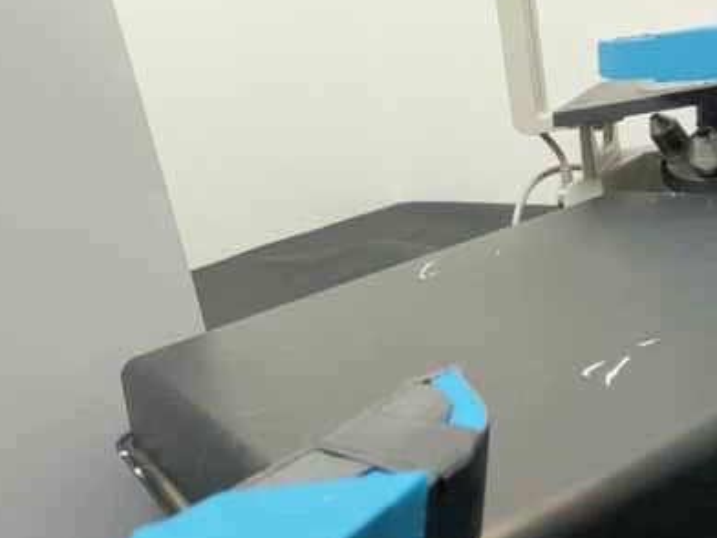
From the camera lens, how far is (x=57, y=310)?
1.480ft

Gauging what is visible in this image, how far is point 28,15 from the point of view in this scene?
44.1 centimetres

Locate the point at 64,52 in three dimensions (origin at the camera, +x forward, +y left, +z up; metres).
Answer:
(0.453, 0.161, 0.119)

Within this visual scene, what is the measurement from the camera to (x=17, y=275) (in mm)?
438

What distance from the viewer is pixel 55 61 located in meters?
0.450

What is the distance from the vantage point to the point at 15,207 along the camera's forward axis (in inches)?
17.21

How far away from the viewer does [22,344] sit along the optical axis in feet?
1.445

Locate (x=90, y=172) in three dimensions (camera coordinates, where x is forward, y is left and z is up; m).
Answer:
(0.462, 0.152, 0.054)

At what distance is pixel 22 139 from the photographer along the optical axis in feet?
1.442

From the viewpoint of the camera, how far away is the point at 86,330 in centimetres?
46.1

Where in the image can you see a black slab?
[633, 339]
